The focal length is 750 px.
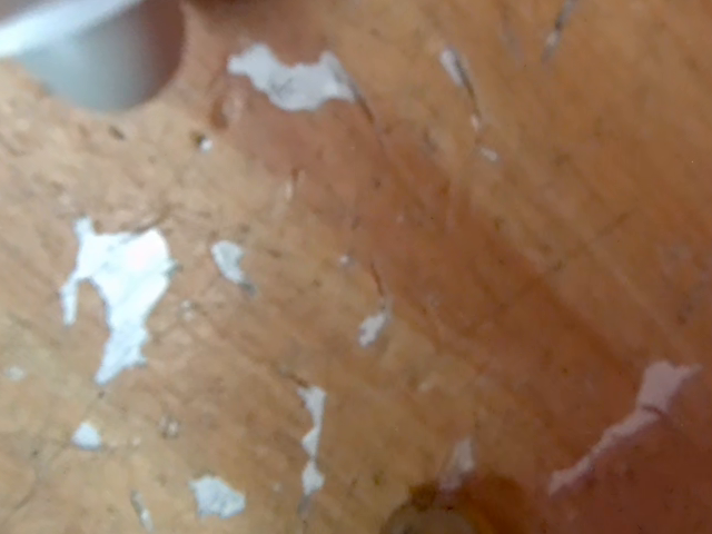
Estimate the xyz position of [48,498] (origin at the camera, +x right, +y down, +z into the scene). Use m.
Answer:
(-0.037, 0.026, 0.101)

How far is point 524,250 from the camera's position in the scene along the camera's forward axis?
3.15 inches

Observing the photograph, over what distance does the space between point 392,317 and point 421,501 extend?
0.080 feet

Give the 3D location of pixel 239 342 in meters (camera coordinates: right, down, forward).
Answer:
(-0.013, 0.007, 0.089)

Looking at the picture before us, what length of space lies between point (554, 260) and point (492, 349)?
12 mm

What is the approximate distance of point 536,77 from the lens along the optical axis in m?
0.072

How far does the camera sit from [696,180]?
0.075 metres

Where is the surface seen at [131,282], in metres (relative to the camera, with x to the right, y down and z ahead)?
(-0.024, 0.001, 0.086)

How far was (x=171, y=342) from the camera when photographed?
0.089 m

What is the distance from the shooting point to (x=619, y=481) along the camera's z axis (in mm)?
92

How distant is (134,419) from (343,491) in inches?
1.04

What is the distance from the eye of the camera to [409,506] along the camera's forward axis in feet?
0.313

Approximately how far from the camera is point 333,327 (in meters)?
0.086

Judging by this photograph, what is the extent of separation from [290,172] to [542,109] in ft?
0.088

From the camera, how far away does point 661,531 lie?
9.5cm

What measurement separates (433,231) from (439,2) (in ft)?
0.074

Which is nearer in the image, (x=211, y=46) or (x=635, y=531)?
(x=211, y=46)

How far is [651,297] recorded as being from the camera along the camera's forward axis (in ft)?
0.266

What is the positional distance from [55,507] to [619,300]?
7.3 centimetres
